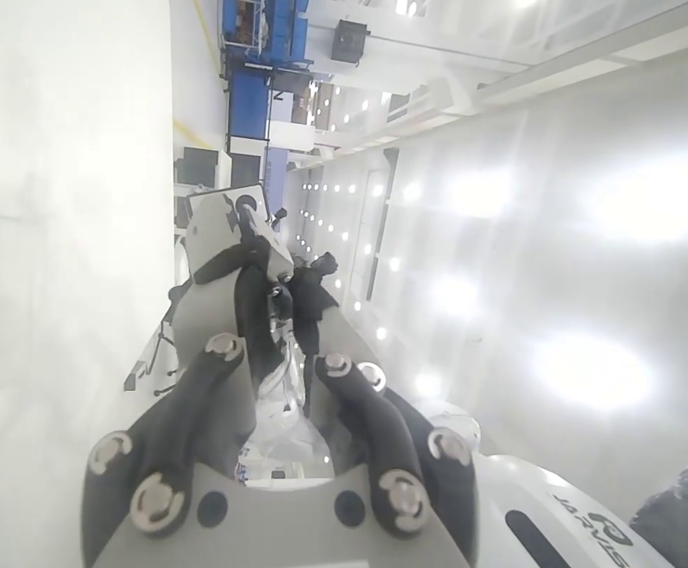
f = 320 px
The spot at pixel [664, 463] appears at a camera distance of 3655 mm.
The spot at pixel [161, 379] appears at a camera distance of 2819 mm.
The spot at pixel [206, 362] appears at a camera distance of 85 mm.
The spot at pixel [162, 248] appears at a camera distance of 573 mm.
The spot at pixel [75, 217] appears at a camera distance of 269 mm.
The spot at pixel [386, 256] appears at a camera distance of 6331 mm.
